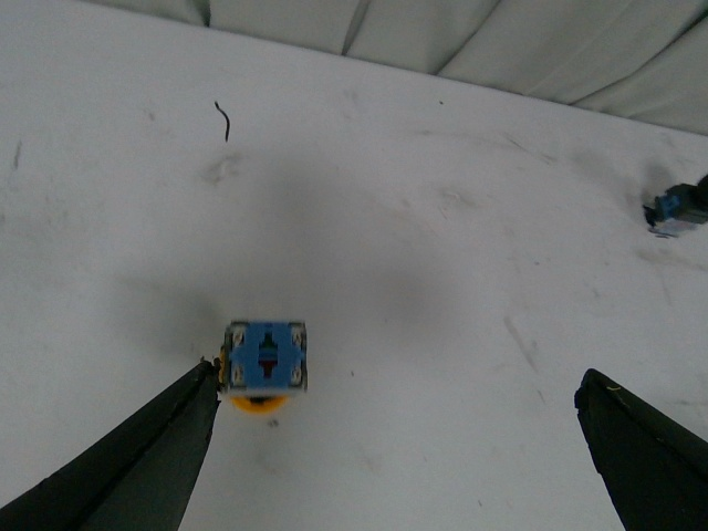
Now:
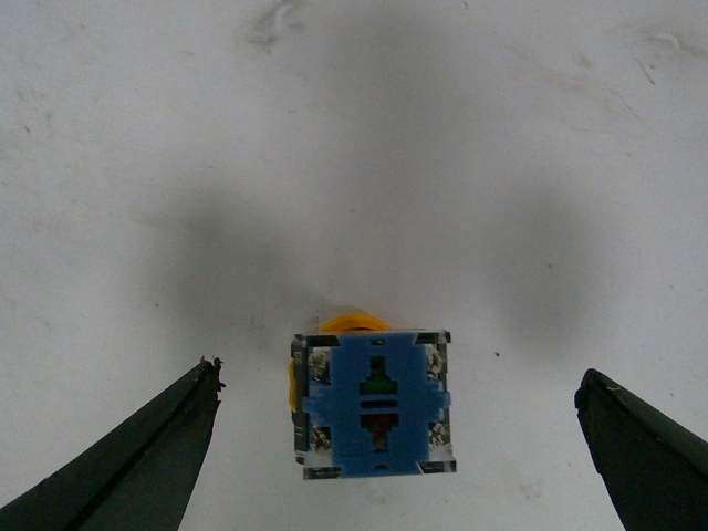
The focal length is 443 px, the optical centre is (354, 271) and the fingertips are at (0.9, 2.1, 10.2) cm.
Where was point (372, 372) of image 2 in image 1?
[265, 340]
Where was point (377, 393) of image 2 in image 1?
[267, 350]
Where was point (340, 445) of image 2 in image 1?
[247, 373]
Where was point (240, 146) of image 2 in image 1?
[192, 238]
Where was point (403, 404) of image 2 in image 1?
[280, 355]
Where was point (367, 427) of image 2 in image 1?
[261, 366]
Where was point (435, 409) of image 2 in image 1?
[296, 359]
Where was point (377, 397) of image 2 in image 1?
[267, 352]
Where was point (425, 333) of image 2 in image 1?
[292, 322]
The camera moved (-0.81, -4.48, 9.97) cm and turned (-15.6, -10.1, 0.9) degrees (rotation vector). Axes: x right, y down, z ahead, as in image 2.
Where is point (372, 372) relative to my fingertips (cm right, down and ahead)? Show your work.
In image 1: (265, 340)
Lens distortion: small
With the camera's turn undone = (265, 340) rotated by (15.6, 10.1, -0.9) degrees = (345, 219)
Parallax in y = 219 − 372 = -153 px
Pixels from centre = 219 − 271 = -52 px
Depth = (focal length × move down − pixels from centre × move ahead) ÷ parallax = (443 × (-4.48) − (-52) × 9.97) ÷ (-153) = (-1984.64 − (-518.44)) ÷ (-153) = -1466.2 ÷ (-153) = 9.6 cm
Right of the camera = (x − centre x) × depth ÷ focal length = (372 − 354) × 9.6 ÷ 443 = 0.4 cm
Down from the camera = (y − centre y) × depth ÷ focal length = (372 − 271) × 9.6 ÷ 443 = 2.2 cm
From the fingertips = (right, down, depth) − fingertips = (0.4, 2.2, 9.6) − (0.9, 2.1, 10.2) = (-0.5, 0.1, -0.6) cm
Between the fingers? yes
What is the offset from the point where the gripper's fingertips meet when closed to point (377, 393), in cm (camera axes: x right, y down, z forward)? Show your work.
In image 1: (267, 350)
Lens distortion: small
With the camera's turn undone = (267, 350) rotated by (15.6, 10.1, -0.9) degrees = (347, 229)
Parallax in y = 229 − 393 = -164 px
Pixels from centre = 229 − 271 = -42 px
Depth = (focal length × move down − pixels from centre × move ahead) ÷ parallax = (443 × (-4.48) − (-42) × 9.97) ÷ (-164) = (-1984.64 − (-418.74)) ÷ (-164) = -1565.9 ÷ (-164) = 9.5 cm
Right of the camera = (x − centre x) × depth ÷ focal length = (377 − 354) × 9.5 ÷ 443 = 0.5 cm
Down from the camera = (y − centre y) × depth ÷ focal length = (393 − 271) × 9.5 ÷ 443 = 2.6 cm
From the fingertips = (right, down, depth) − fingertips = (0.5, 2.6, 9.5) − (0.9, 2.1, 10.2) = (-0.4, 0.5, -0.7) cm
Between the fingers? yes
